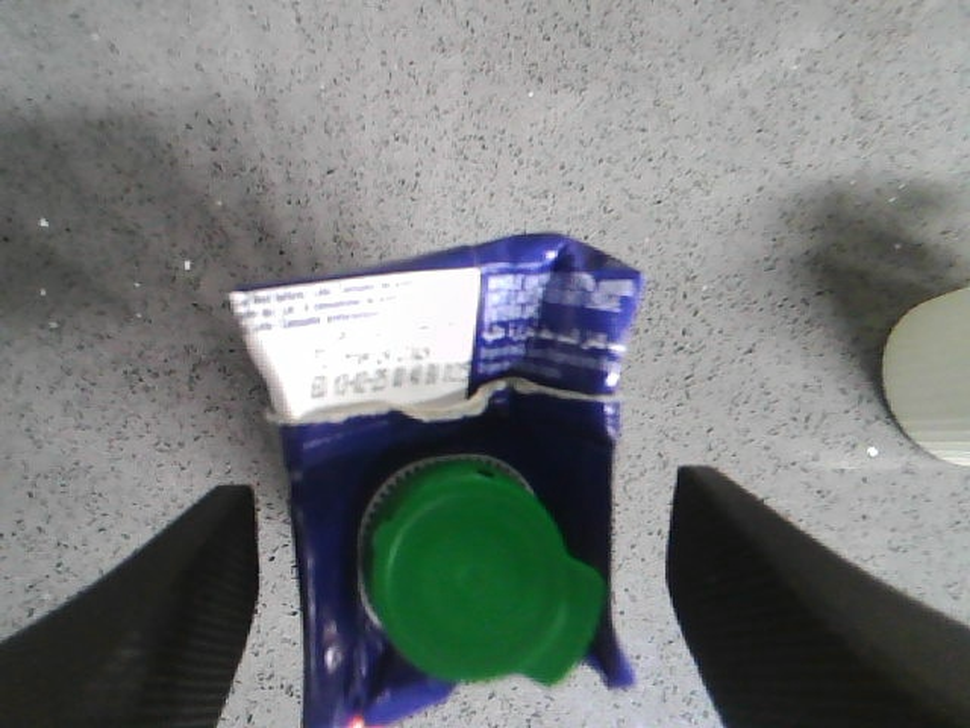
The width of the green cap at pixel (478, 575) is 40 mm.
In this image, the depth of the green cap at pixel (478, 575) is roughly 113 mm.
